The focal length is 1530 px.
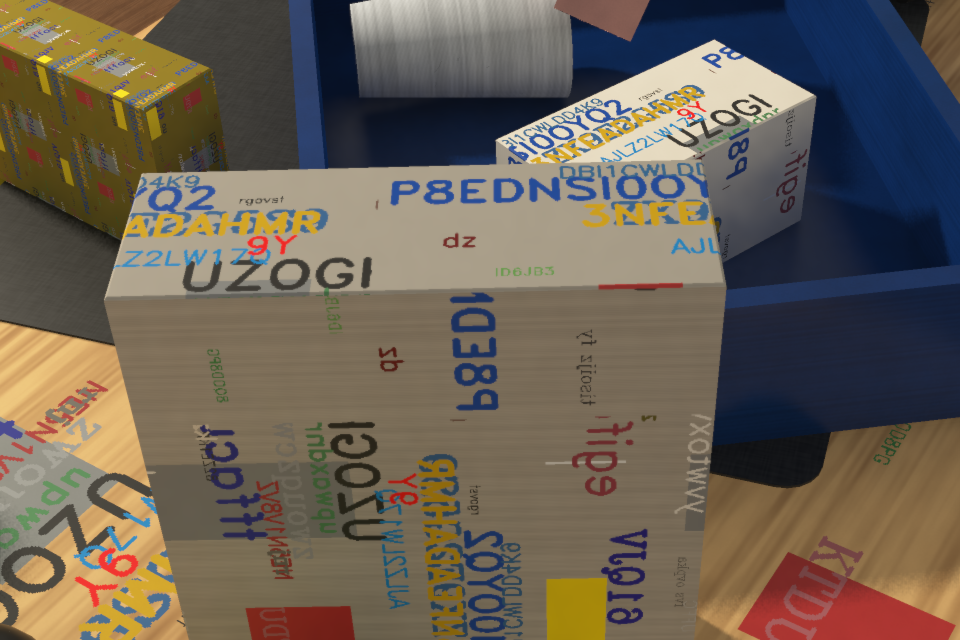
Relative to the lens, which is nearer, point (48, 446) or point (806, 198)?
point (48, 446)

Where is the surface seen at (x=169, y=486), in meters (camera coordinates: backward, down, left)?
(-0.457, 0.050, 0.093)

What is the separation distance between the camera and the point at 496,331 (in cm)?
41.7

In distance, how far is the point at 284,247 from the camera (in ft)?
1.39

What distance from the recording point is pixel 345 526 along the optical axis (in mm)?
469

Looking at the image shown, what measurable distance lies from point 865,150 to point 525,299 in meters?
0.44

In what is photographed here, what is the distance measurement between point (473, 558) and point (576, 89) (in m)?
0.43

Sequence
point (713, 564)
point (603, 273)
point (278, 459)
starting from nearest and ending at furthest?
point (603, 273), point (278, 459), point (713, 564)

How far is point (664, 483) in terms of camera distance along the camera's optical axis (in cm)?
45.6

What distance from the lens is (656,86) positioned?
28.15 inches

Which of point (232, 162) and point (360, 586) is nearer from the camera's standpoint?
point (360, 586)

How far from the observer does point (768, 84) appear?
0.71 metres

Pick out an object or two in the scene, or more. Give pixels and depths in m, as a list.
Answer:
- cup [461,48]: 0.797 m

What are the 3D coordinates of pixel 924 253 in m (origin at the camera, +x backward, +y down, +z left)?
(-0.729, -0.032, -0.212)

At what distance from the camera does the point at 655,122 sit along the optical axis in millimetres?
692

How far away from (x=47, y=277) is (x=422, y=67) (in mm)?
219

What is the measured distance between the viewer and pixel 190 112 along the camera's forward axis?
70.8 centimetres

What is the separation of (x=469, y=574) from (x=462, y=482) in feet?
0.14
